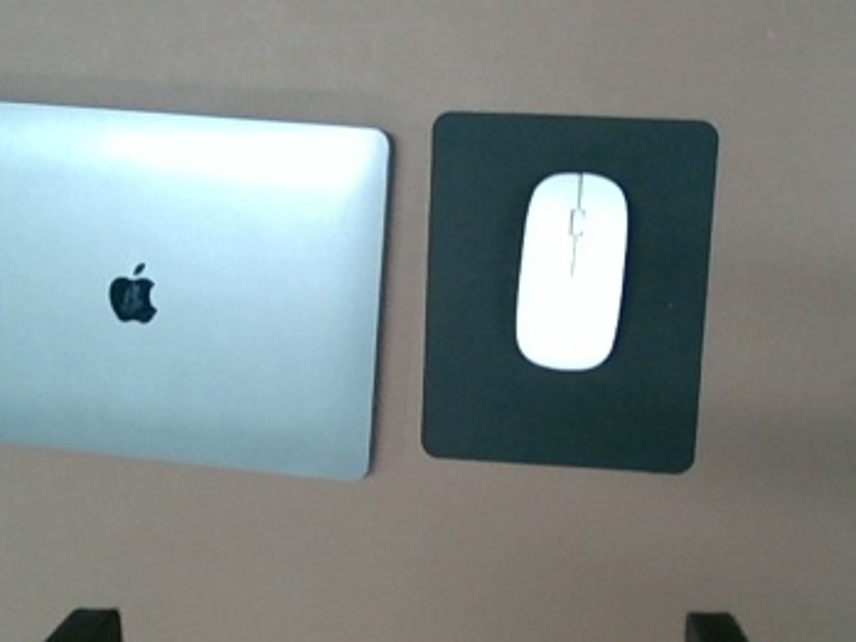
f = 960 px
Work out how long the mouse is. Give it in centimeters.
Answer:
Roughly 11.4 cm at its longest.
will need to grip the mouse, how wide is it
Give it in centimeters.
Answer:
5.9 cm
How far is the mouse located at <579, 215> to the laptop located at <136, 284> in centimeters?
Answer:
Straight line: 26.9 cm.
